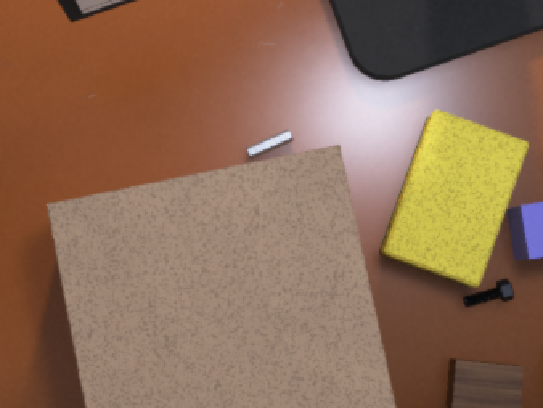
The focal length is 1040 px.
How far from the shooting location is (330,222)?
61.7 cm

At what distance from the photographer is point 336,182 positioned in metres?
0.619

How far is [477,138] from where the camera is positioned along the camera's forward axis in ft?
2.208

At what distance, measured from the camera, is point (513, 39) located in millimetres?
703

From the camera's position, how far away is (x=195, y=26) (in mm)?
700

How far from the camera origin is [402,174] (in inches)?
27.41
